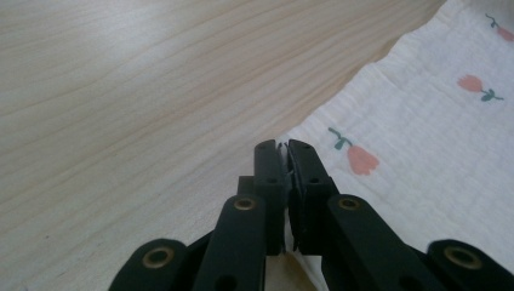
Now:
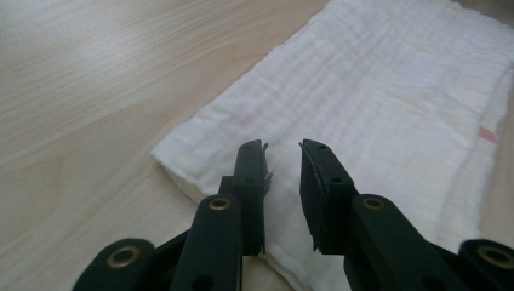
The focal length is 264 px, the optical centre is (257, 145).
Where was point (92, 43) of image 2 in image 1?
[196, 120]
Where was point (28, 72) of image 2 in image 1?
[119, 169]
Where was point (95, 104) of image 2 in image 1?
hidden
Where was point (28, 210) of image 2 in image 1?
out of view
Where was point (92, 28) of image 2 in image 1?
[193, 94]
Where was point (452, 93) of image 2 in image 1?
out of view
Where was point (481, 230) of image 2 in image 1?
out of view
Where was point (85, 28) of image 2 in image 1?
[184, 94]
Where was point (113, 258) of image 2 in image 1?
on the gripper
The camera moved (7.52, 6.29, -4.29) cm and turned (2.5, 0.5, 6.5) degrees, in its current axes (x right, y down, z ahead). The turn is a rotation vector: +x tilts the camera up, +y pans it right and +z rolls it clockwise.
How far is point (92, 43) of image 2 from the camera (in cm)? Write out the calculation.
Same point in image 1: (196, 120)
Lens distortion: small
With the camera's turn undone = (196, 120) rotated by (-2.5, -0.5, -6.5) degrees = (192, 139)
Shift in x = 192 - 92 = 100 px
Pixels from centre = 192 - 257 = -65 px
Depth = (focal length * move right - pixels from centre * move ahead) / shift = (264 * 7.52 - (-65) * (-4.29)) / 100 = (1985.28 - 278.85) / 100 = 1706.43 / 100 = 17.1 cm
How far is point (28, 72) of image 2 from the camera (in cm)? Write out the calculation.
Same point in image 1: (119, 169)
Lens distortion: small
With the camera's turn undone = (119, 169) rotated by (-2.5, -0.5, -6.5) degrees = (119, 197)
Shift in y = 197 - 72 = 125 px
Pixels from centre = 197 - 145 = 52 px
Depth = (focal length * move down - pixels from centre * move ahead) / shift = (264 * 6.29 - 52 * (-4.29)) / 125 = (1660.56 - (-223.08)) / 125 = 1883.64 / 125 = 15.1 cm
